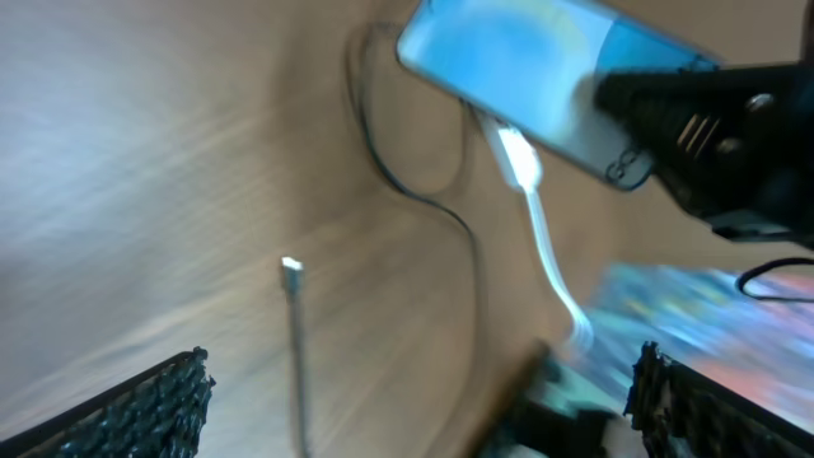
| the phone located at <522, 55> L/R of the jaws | right |
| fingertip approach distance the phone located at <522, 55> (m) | 0.168 |
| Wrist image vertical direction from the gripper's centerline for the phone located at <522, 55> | up |
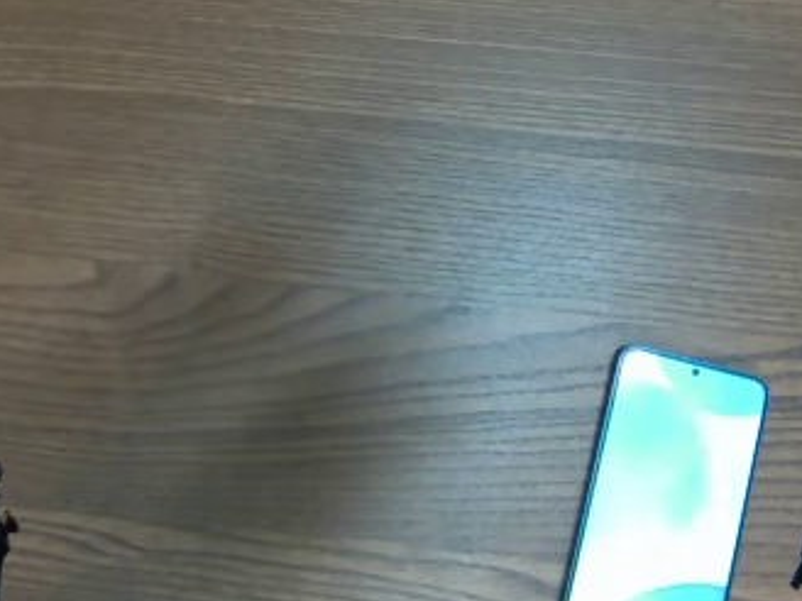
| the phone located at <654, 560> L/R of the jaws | right |
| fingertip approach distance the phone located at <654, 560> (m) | 0.199 |
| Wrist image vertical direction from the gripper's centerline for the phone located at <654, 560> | down |
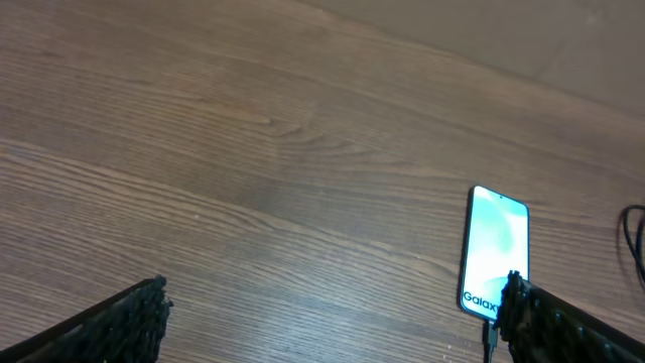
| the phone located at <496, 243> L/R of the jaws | right |
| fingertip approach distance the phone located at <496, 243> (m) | 0.231 |
